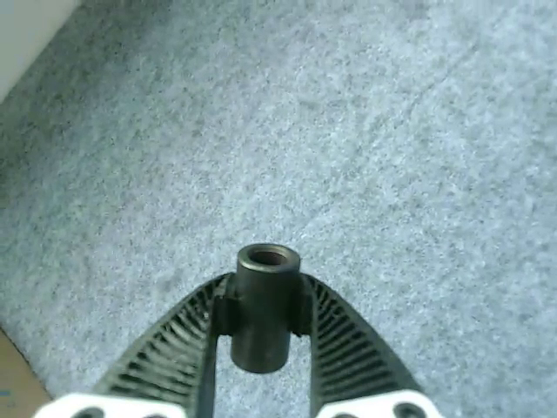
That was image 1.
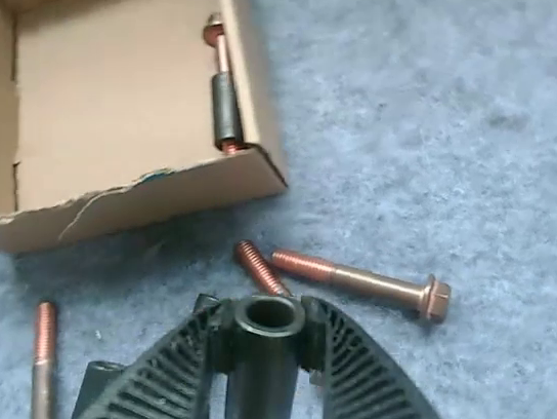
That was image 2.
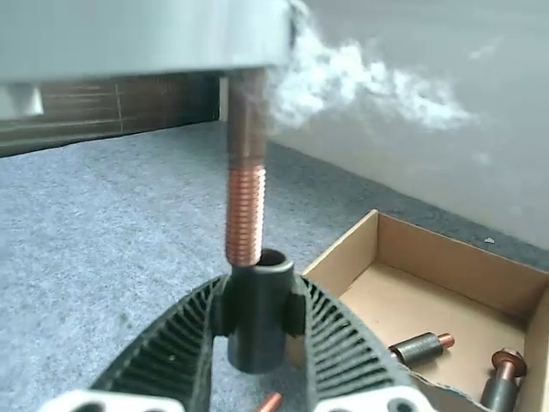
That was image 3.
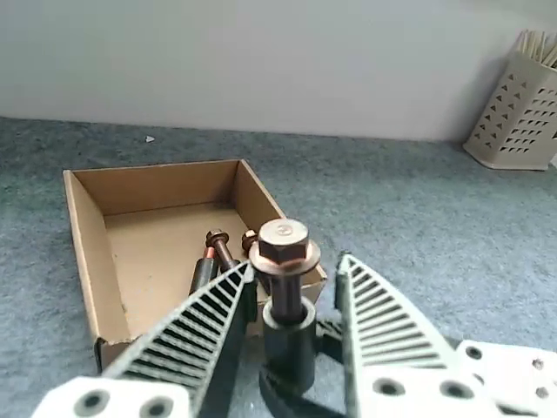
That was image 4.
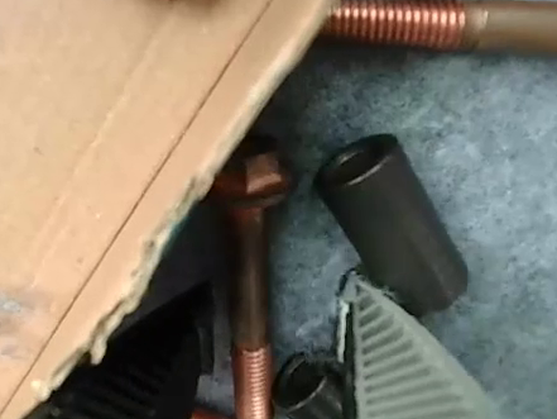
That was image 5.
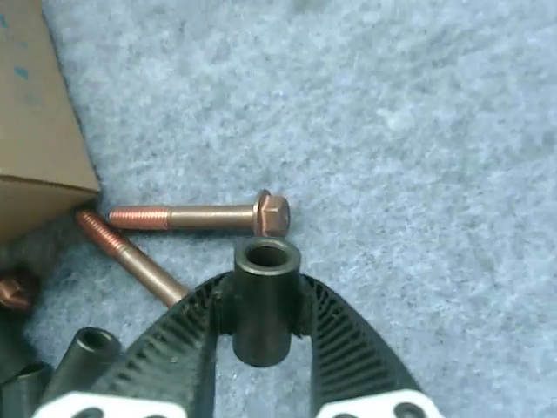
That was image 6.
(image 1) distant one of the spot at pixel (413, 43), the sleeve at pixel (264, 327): the spot at pixel (413, 43)
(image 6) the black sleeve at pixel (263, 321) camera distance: 110 mm
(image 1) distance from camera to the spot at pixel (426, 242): 176 mm
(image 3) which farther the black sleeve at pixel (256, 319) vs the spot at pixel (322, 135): the spot at pixel (322, 135)
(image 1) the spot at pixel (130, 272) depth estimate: 236 mm
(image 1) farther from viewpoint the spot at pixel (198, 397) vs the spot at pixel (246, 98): the spot at pixel (246, 98)
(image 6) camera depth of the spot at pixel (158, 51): 167 mm
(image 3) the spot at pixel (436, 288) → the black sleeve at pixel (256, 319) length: 273 mm
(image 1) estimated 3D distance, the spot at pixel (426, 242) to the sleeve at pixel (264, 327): 95 mm
